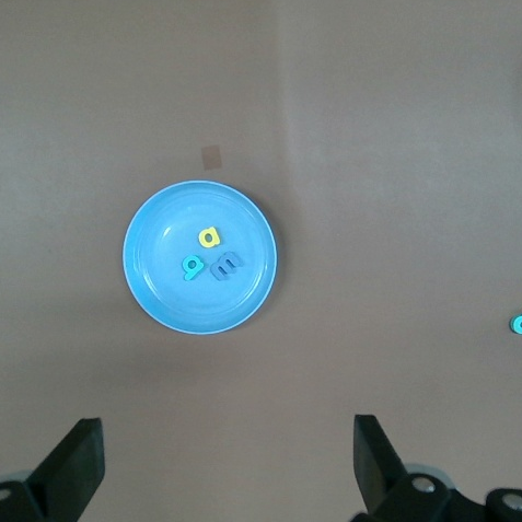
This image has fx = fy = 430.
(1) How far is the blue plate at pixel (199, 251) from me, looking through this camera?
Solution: 561 millimeters.
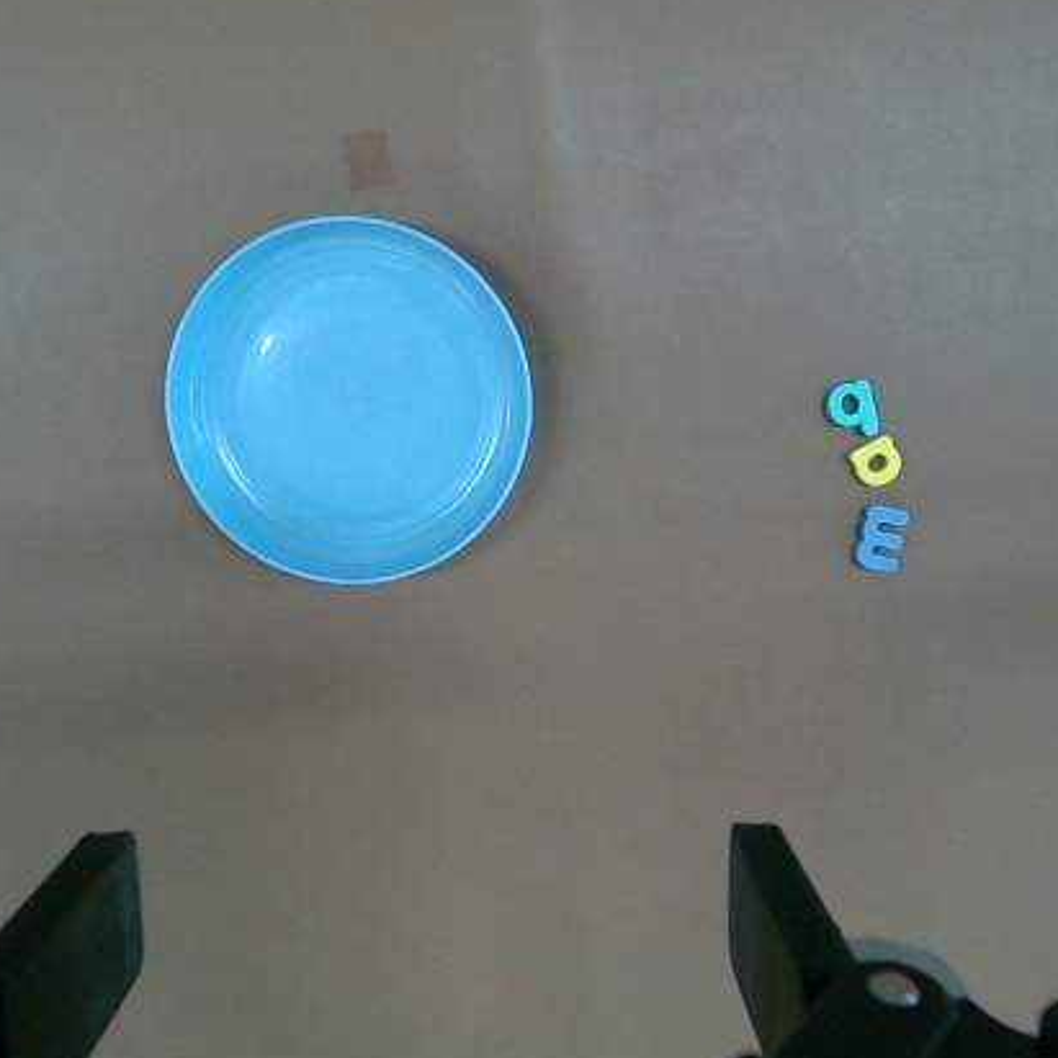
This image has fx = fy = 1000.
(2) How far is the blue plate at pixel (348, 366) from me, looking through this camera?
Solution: 551 millimeters.
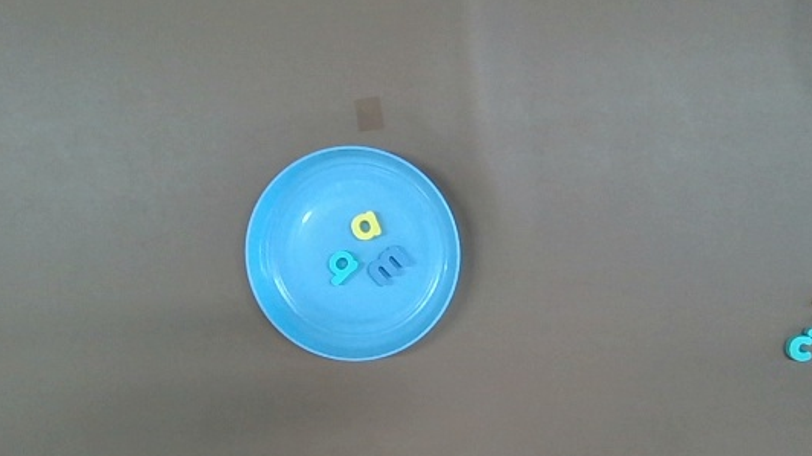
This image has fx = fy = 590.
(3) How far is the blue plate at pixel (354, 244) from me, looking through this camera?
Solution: 560 millimeters.
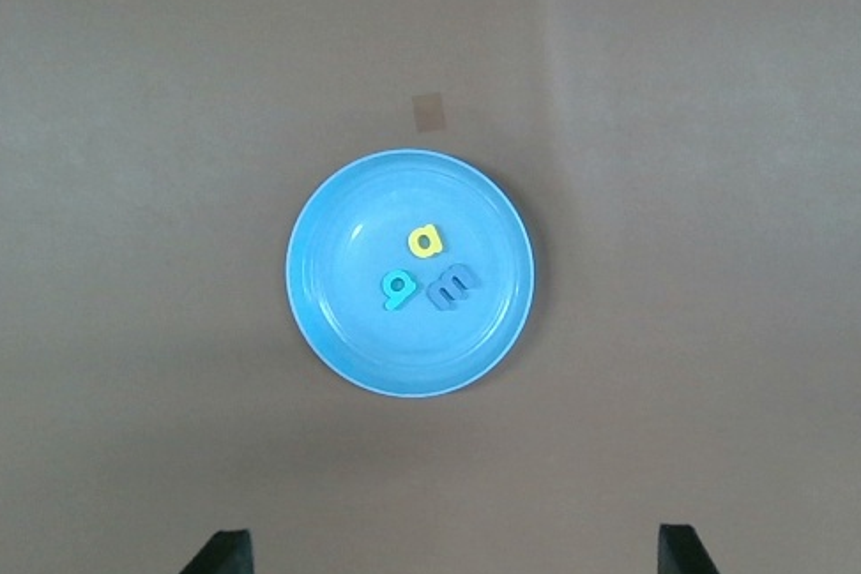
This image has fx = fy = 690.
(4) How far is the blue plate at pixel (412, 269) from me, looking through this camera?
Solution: 562 millimeters.
